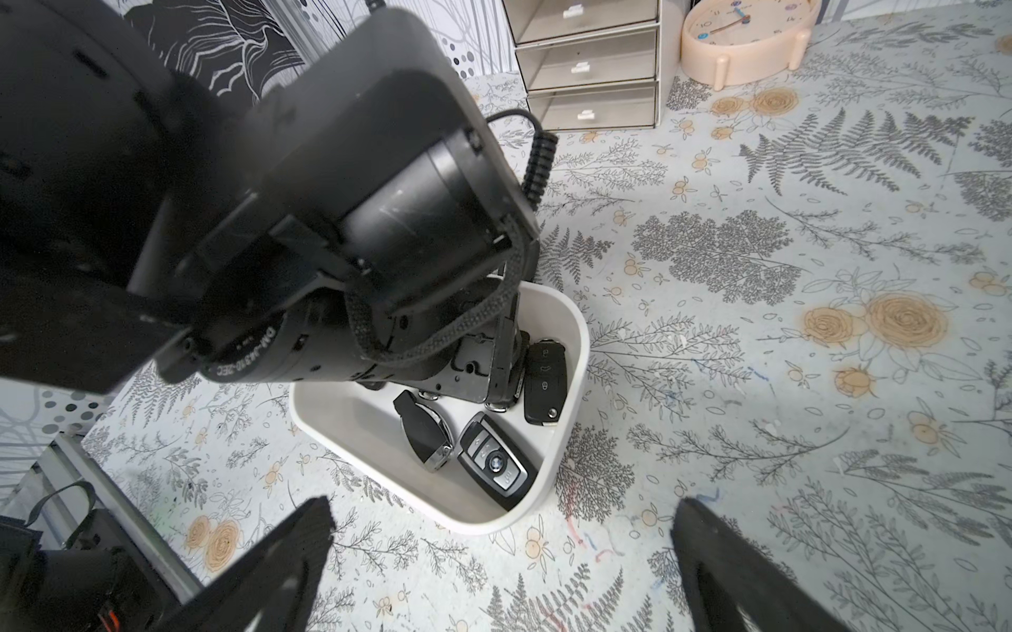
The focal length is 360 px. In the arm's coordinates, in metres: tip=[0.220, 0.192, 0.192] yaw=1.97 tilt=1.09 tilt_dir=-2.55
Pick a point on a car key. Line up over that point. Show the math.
Car key: pixel (500, 468)
Spot straight below the gripper: (595, 551)
Offset right in the picture ≈ -0.058 m
Offset up in the picture ≈ 0.047 m
Picture right, in the arm's axes = (cos(yaw), sin(yaw)) = (cos(1.97), sin(1.97)) = (-0.389, 0.921)
Picture up, in the arm's axes = (-sin(yaw), cos(yaw)) = (-0.921, -0.389)
Move = offset right × picture right + offset up × picture up = -0.058 × (-0.389, 0.921) + 0.047 × (-0.921, -0.389) = (-0.021, -0.072) m
New position = tip + move = (0.220, 0.192) + (-0.021, -0.072) = (0.199, 0.120) m
Distance to move = √((-0.021)² + (-0.072)²) = 0.075 m
Lined up before moving (within 0.02 m)? 0.075 ≥ 0.02, so no
